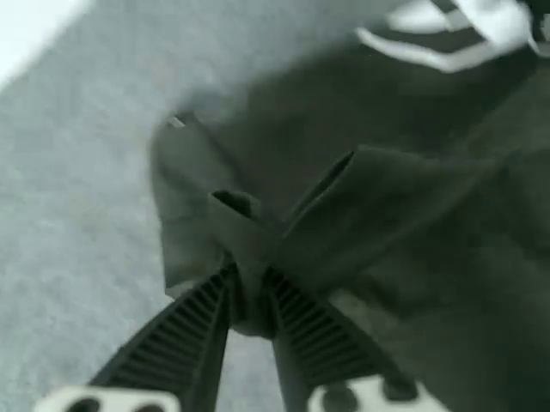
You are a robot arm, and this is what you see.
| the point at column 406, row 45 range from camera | 202 mm |
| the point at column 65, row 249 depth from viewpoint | 266 mm |
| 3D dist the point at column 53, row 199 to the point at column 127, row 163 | 63 mm |
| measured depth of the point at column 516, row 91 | 188 mm |
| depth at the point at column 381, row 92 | 206 mm |
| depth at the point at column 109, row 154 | 258 mm |
